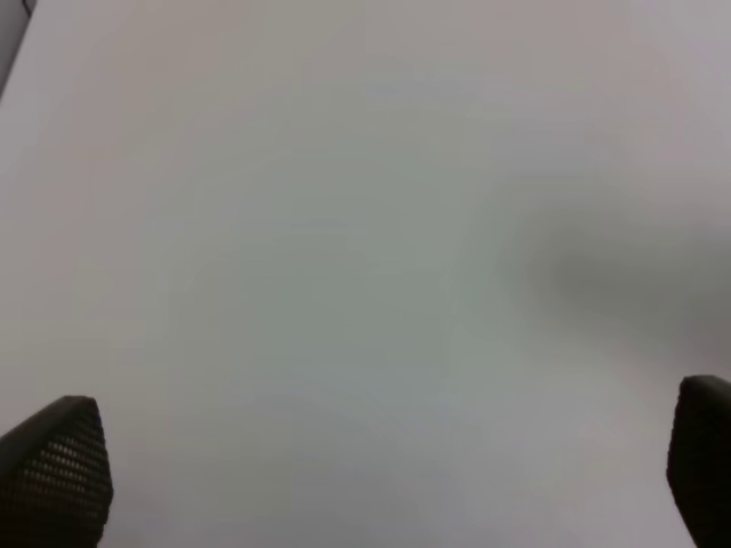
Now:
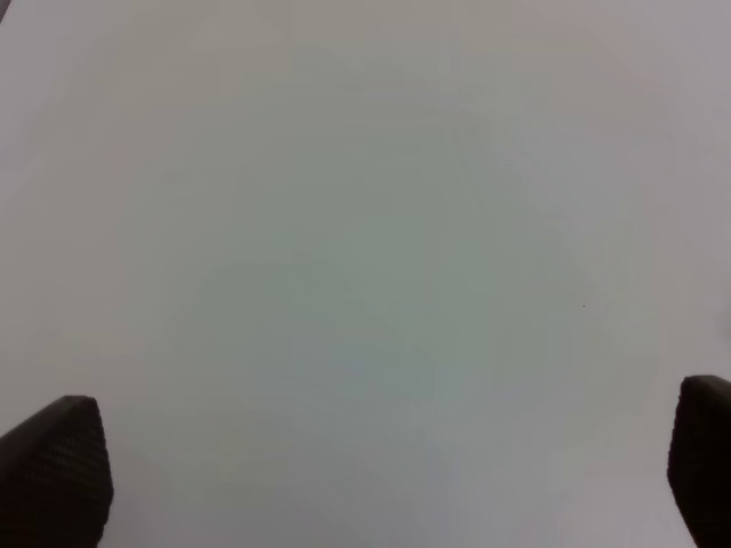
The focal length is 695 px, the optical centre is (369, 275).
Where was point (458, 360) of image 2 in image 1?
[464, 346]
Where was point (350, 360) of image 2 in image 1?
[362, 354]
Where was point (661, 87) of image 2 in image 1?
[643, 70]
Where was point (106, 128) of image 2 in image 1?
[119, 156]
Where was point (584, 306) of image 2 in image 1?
[580, 286]
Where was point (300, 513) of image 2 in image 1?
[327, 498]
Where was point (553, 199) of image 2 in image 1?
[545, 187]
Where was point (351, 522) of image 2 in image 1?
[374, 503]
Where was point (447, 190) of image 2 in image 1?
[443, 187]
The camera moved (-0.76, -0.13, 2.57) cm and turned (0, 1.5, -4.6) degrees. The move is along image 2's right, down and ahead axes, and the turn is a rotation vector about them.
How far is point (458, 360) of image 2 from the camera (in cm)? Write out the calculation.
Same point in image 1: (464, 346)
Lens distortion: small
Without the rotation = (464, 346) rotated by (0, -1.5, 4.6) degrees = (440, 352)
Parallax in x = 440 - 458 = -18 px
Pixels from centre = 440 - 369 = 71 px
Depth = (focal length * move right - pixels from centre * move ahead) / parallax = (695 * (-0.76) - 71 * 2.57) / (-18) = (-528.2 - 182.47) / (-18) = -710.67 / (-18) = 39.5 cm
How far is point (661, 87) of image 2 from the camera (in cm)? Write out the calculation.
Same point in image 1: (643, 70)
Lens distortion: small
Without the rotation = (643, 70) rotated by (0, -1.5, 4.6) degrees = (638, 94)
Parallax in x = 638 - 661 = -23 px
Pixels from centre = 638 - 369 = 269 px
Depth = (focal length * move right - pixels from centre * move ahead) / parallax = (695 * (-0.76) - 269 * 2.57) / (-23) = (-528.2 - 691.33) / (-23) = -1219.53 / (-23) = 53.0 cm
